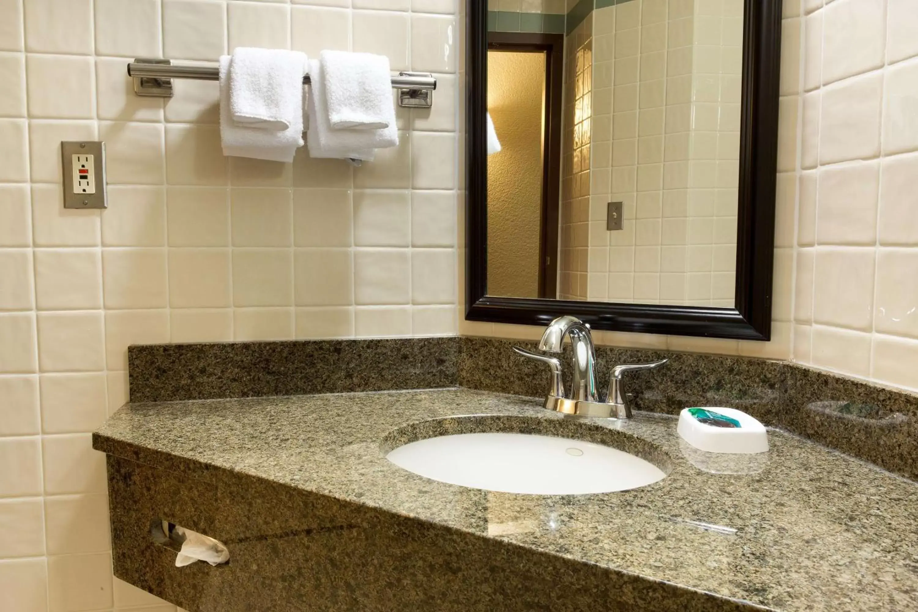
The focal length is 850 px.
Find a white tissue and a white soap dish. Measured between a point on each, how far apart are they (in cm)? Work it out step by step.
White tissue: pixel (199, 549), depth ≈ 124.7 cm
White soap dish: pixel (724, 436), depth ≈ 121.9 cm
Offset across the image ≈ 77.9 cm
Depth offset = 124.7 - 121.9 = 2.8 cm
Total distance = √(offset across the image² + depth offset²) = √(77.9² + 2.8²) = 78.0 cm
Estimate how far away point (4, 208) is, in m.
1.455
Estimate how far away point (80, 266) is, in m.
1.482
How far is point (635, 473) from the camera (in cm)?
127.4
